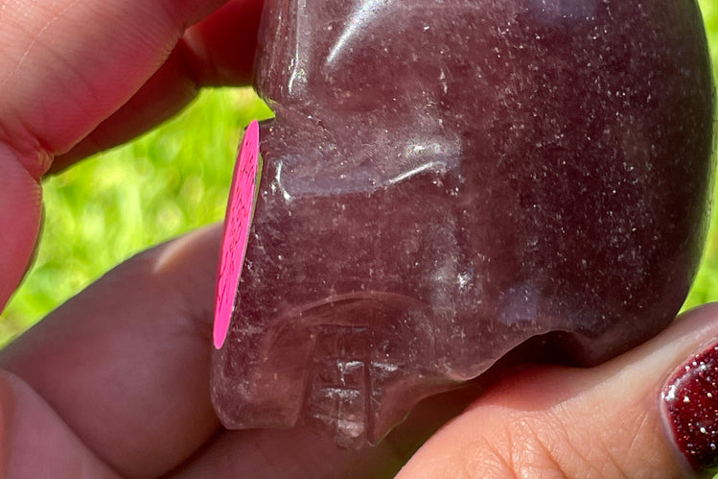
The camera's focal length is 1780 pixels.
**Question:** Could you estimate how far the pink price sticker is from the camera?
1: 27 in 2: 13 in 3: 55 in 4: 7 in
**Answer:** 4

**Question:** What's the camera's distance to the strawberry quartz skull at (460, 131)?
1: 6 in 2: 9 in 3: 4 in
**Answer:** 1

